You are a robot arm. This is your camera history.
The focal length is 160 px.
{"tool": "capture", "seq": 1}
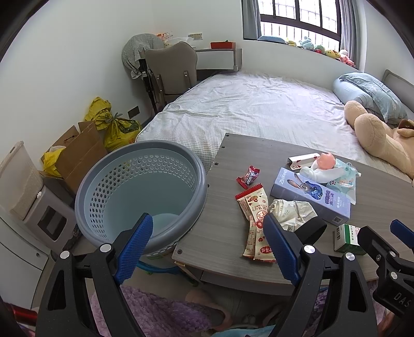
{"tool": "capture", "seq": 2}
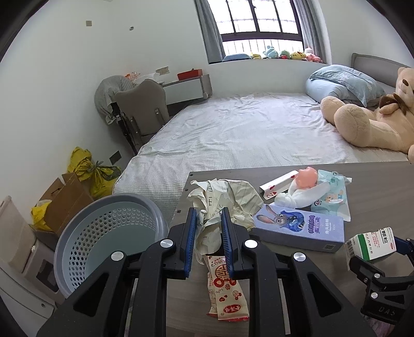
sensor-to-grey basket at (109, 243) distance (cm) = 33.4
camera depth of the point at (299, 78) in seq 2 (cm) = 129.7
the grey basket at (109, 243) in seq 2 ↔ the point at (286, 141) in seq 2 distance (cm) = 71.1
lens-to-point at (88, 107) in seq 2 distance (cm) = 108.1
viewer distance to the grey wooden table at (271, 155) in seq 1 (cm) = 32.4
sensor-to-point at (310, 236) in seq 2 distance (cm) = 15.7
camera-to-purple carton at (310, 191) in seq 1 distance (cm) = 21.4
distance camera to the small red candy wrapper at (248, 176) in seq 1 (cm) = 26.8
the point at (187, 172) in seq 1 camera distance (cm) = 34.2
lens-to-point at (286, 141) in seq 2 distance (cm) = 58.1
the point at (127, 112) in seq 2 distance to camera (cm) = 119.0
